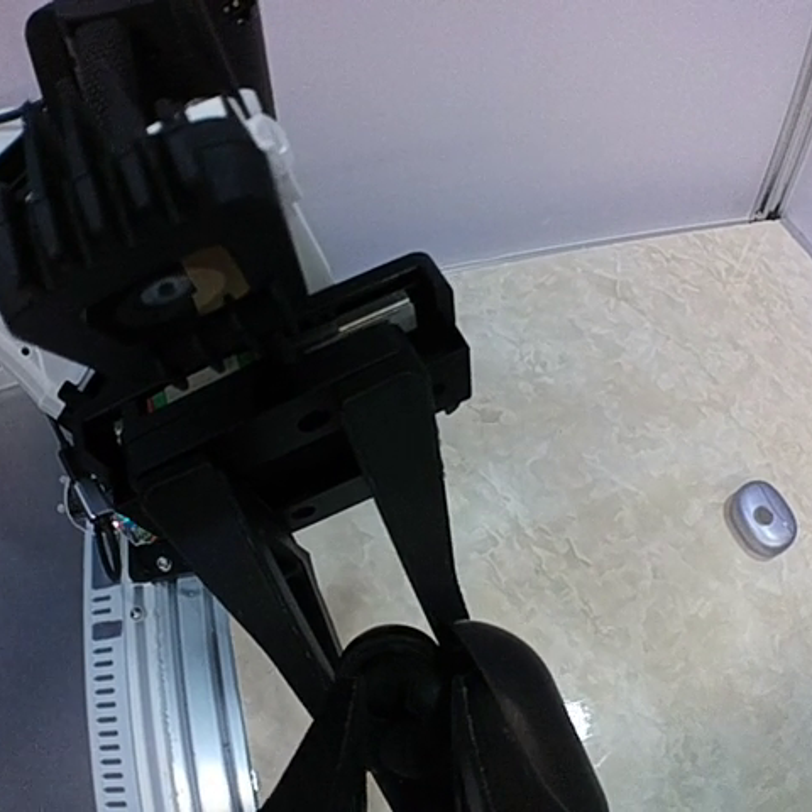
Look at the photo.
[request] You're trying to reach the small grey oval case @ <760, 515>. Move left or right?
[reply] Right
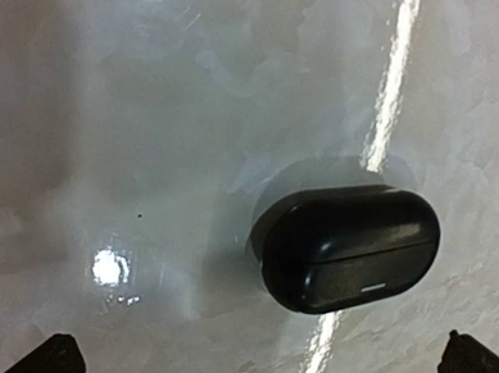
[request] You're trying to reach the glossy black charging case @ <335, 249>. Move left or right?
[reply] Right
